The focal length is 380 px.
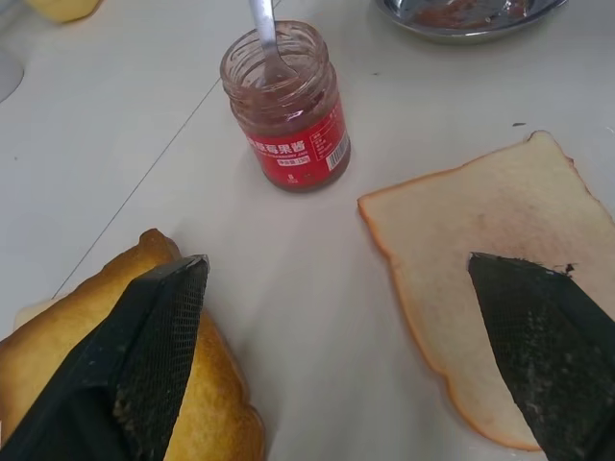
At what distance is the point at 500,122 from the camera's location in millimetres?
230

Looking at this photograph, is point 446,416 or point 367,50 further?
point 367,50

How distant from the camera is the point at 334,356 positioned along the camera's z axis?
0.620 feet

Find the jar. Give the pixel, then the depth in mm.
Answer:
(300, 134), 194 mm

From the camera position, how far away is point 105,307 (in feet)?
0.669

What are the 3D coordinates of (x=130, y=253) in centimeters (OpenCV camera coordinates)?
(-10.2, 1.1, 21.7)

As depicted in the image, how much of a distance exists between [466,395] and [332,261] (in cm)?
9.3

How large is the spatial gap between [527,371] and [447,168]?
6.61 inches

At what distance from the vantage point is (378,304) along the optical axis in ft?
0.639

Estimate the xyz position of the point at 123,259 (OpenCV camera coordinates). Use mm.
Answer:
(-105, 15, 215)

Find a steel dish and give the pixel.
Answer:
(472,14)

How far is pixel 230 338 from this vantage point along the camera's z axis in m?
0.208

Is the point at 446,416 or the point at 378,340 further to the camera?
the point at 378,340

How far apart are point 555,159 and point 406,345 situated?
0.124 m

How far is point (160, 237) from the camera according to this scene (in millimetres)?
221

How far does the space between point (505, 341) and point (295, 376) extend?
12.7 cm

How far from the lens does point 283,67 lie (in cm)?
19.0

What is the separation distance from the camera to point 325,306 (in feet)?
0.665

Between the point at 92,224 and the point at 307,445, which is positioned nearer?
the point at 307,445
